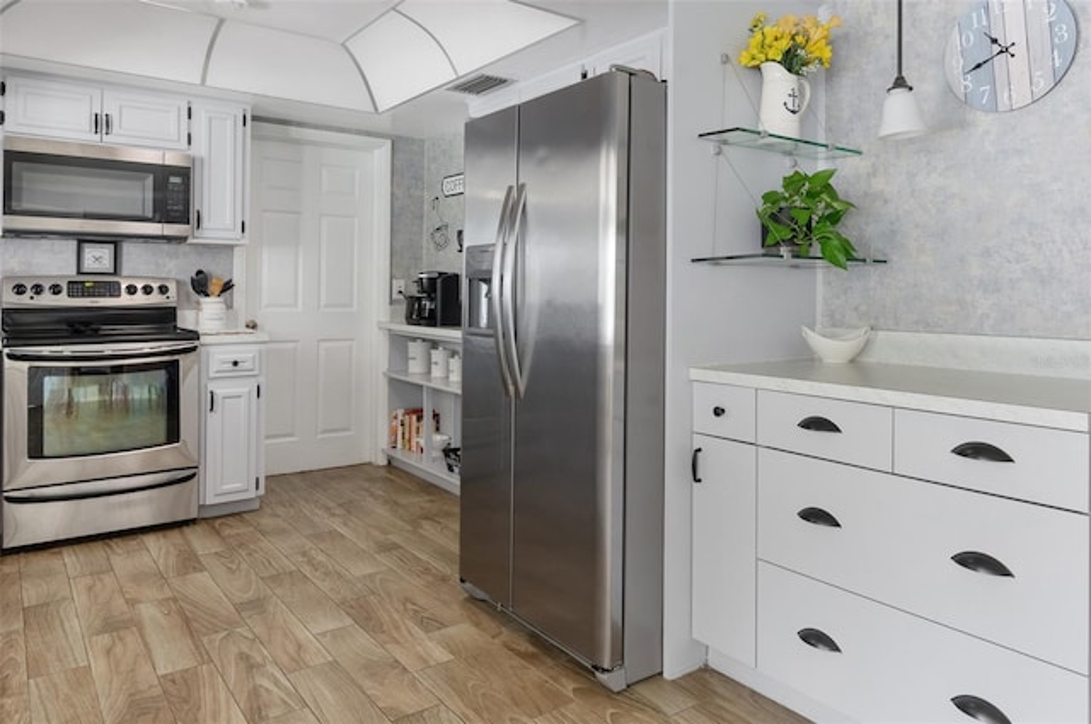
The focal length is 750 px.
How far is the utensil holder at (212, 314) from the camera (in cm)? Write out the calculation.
Endpoints: (212, 296), (212, 332)
Physical size ≈ 19.9 cm
Size in pixels = 332 - 296 = 36 px
Distance from the camera = focal length × physical size / size in pixels = 750 × 19.9 / 36 = 414.6 cm
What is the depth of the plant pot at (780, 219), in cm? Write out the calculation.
Endpoints: (777, 209), (777, 252)
Physical size ≈ 13.0 cm
Size in pixels = 252 - 209 = 43 px
Distance from the camera = focal length × physical size / size in pixels = 750 × 13.0 / 43 = 226.7 cm
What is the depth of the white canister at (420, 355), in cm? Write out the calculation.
Endpoints: (419, 339), (419, 375)
Physical size ≈ 23.0 cm
Size in pixels = 375 - 339 = 36 px
Distance from the camera = focal length × physical size / size in pixels = 750 × 23.0 / 36 = 479.2 cm
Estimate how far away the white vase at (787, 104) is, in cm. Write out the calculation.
Endpoints: (779, 64), (779, 136)
Physical size ≈ 22.6 cm
Size in pixels = 136 - 64 = 72 px
Distance from the camera = focal length × physical size / size in pixels = 750 × 22.6 / 72 = 235.4 cm
